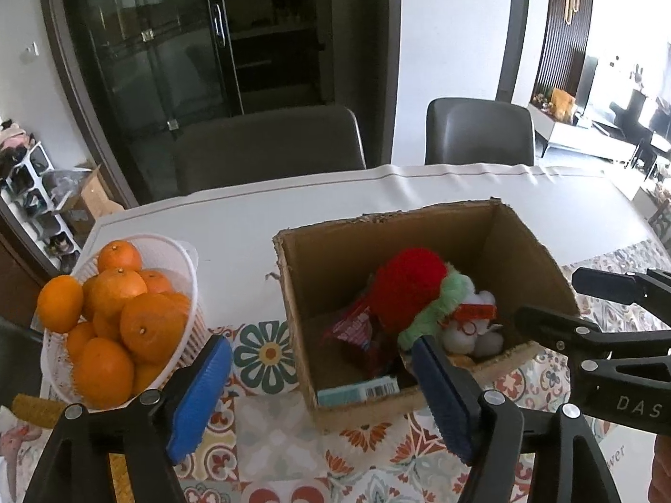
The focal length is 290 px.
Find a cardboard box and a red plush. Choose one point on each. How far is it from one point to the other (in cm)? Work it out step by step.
Cardboard box: at (325, 262), depth ≈ 27.3 cm
Red plush: at (408, 281), depth ≈ 22.5 cm
Difference in the image plane ≈ 6.6 cm
Depth difference = 27.3 - 22.5 = 4.8 cm
Distance = sqrt(difference in the image plane^2 + depth difference^2) = sqrt(6.6^2 + 4.8^2) = 8.2 cm
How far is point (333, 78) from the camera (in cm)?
131.1
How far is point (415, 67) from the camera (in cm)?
107.1
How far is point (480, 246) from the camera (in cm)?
30.3
